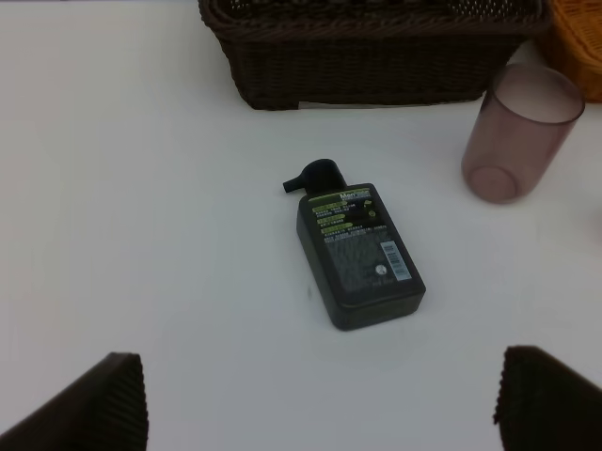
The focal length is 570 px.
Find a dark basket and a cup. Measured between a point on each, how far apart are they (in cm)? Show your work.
Dark basket: pixel (376, 56), depth ~ 48.4 cm
Cup: pixel (520, 132), depth ~ 41.2 cm
Offset in the image plane ~ 12.1 cm
Depth offset = 48.4 - 41.2 = 7.2 cm
Straight-line distance = sqrt(offset in the image plane**2 + depth offset**2) = sqrt(12.1**2 + 7.2**2) = 14.1 cm
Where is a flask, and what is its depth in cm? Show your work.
Location: (357, 251)
Edges: (307, 260), (393, 225)
Span in pixels = sqrt((393 - 307)**2 + (260 - 225)**2) = 93 px
Physical span ~ 6.8 cm
Depth = focal length * physical span / span in pixels = 570 * 6.8 / 93 = 41.7 cm
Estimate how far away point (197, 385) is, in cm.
37.0
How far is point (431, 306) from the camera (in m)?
0.417
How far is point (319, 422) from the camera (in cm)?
36.0
